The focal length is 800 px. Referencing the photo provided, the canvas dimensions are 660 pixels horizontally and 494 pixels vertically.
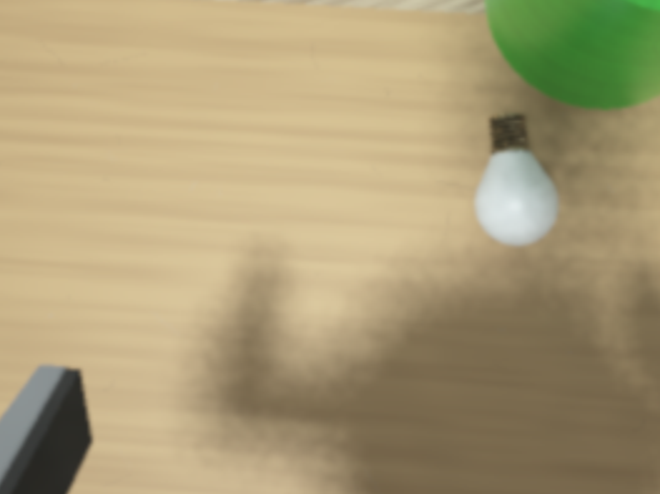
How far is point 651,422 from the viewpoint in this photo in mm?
242

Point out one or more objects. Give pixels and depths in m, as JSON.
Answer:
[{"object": "bulb", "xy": [515, 186], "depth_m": 0.226}]

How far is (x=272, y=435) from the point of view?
0.252 meters

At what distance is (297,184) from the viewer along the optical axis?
0.256 meters

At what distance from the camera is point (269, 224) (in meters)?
0.256

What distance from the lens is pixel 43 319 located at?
0.261 m
